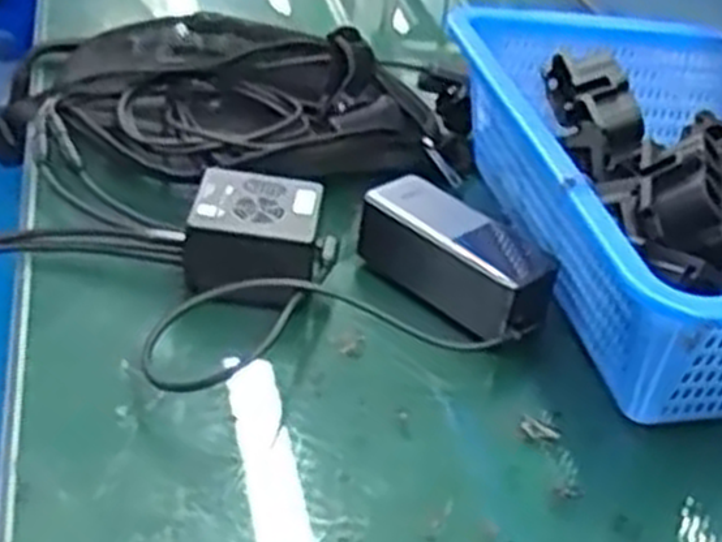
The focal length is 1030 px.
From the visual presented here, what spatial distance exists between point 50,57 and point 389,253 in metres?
0.384

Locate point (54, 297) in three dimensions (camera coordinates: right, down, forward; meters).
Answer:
(-0.186, 0.017, 0.653)

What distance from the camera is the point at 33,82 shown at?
2.936ft

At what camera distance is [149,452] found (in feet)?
1.769

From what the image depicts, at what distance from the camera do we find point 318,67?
2.800 ft

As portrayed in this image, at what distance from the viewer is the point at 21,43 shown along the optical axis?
2.790m

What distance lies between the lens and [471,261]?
0.639m

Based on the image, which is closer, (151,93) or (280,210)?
(280,210)

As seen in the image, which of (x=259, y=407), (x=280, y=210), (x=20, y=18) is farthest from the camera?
(x=20, y=18)

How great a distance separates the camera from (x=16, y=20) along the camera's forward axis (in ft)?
9.101

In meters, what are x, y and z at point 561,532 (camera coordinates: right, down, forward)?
(0.103, 0.135, 0.520)

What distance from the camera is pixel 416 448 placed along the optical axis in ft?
1.863

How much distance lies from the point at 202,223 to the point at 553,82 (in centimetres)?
34.2

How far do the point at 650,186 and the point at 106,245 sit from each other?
0.349 meters

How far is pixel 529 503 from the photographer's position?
0.537m

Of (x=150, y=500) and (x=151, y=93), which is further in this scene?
(x=151, y=93)

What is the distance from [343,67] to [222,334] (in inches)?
11.58

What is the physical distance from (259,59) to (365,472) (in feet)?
1.466

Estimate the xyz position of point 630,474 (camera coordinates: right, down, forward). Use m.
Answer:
(0.154, 0.117, 0.577)

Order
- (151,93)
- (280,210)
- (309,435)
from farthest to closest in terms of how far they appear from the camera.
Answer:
(151,93)
(280,210)
(309,435)

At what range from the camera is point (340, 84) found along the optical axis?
0.830 metres

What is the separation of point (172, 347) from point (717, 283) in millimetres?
304

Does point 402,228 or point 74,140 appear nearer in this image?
point 402,228
